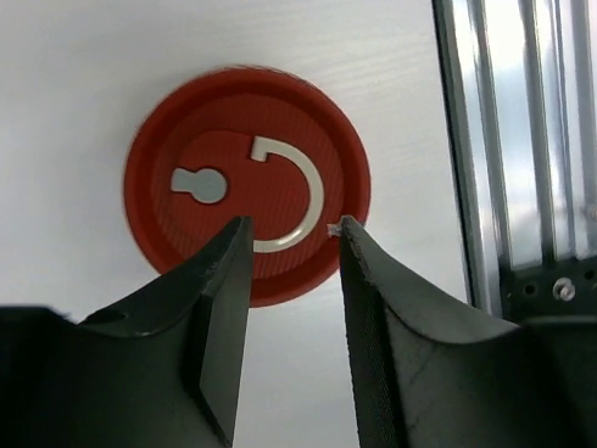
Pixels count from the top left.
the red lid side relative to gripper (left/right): left
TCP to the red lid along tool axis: 7 centimeters
